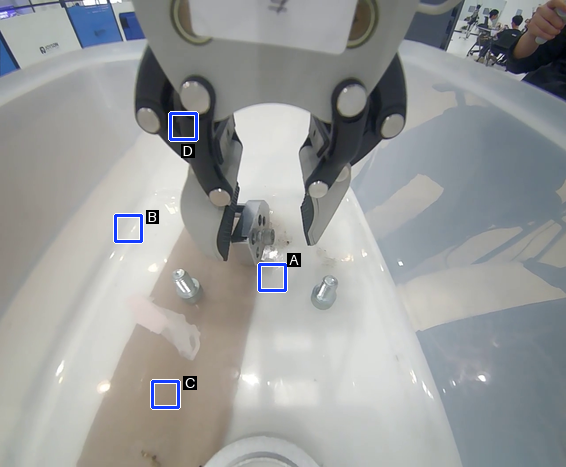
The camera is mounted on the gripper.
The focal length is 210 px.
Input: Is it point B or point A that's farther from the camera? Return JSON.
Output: {"value": "point B"}
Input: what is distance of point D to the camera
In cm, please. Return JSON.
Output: {"value_cm": 6.5}
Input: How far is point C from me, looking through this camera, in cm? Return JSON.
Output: {"value_cm": 8.9}
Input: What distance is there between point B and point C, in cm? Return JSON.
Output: {"value_cm": 12.0}
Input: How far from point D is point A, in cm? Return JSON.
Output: {"value_cm": 8.7}
